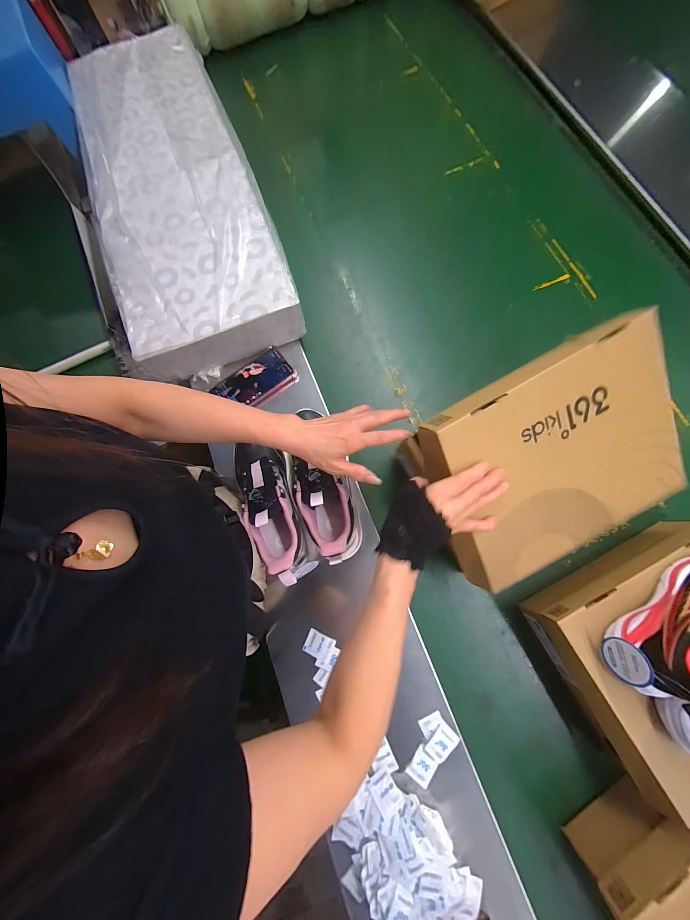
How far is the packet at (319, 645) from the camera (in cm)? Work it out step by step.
Endpoints: (307, 634), (334, 648)
Physical size ≈ 4.9 cm
Size in pixels = √((334 - 307)² + (648 - 634)²) = 30 px
Focal length ≈ 300 px
Depth = focal length · physical size / size in pixels = 300 · 4.9 / 30 = 49.0 cm
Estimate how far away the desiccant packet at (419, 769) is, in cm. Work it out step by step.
Endpoints: (425, 745), (408, 775)
Physical size ≈ 5.0 cm
Size in pixels = √((425 - 408)² + (775 - 745)²) = 34 px
Depth = focal length · physical size / size in pixels = 300 · 5.0 / 34 = 44.1 cm
